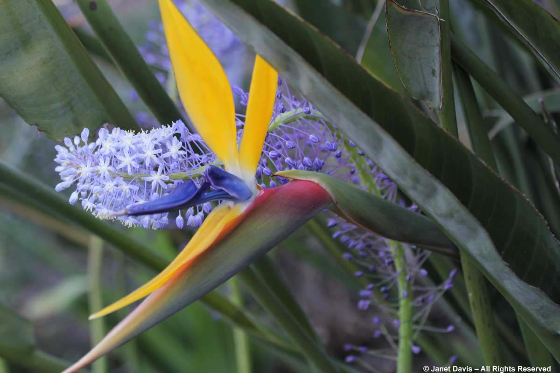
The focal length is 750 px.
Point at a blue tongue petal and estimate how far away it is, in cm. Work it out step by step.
Pixel: (195, 193)
Edge pixels: (115, 215), (243, 182)
Size in pixels = √((243 − 115)² + (215 − 182)²) = 132 px
Physical size ≈ 8.3 cm
Depth = focal length × physical size ÷ size in pixels = 750 × 8.3 ÷ 132 = 47.2 cm
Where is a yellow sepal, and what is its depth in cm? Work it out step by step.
Pixel: (184, 256)
Edge pixels: (89, 319), (241, 205)
Size in pixels = √((241 − 89)² + (319 − 205)²) = 190 px
Physical size ≈ 11.7 cm
Depth = focal length × physical size ÷ size in pixels = 750 × 11.7 ÷ 190 = 46.2 cm
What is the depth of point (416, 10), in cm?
52.8
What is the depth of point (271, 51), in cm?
43.5
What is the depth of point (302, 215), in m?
0.472
